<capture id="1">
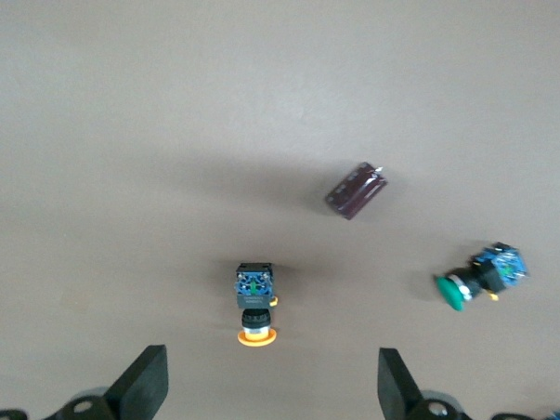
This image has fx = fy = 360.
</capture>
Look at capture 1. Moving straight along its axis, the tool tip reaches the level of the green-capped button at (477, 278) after 0.185 m.
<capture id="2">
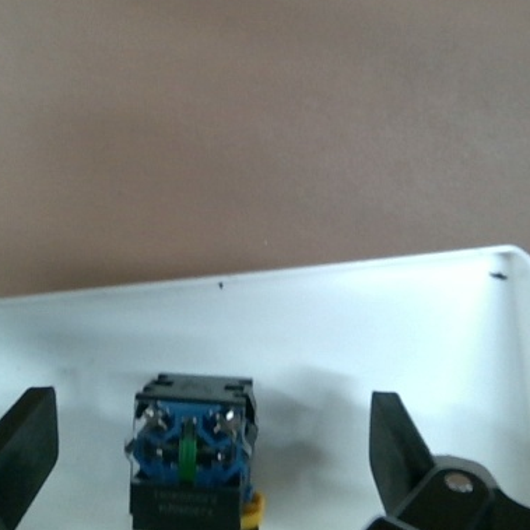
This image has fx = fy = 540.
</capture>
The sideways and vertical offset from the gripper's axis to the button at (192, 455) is 0.008 m left and 0.015 m down.
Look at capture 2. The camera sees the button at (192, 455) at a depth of 0.162 m.
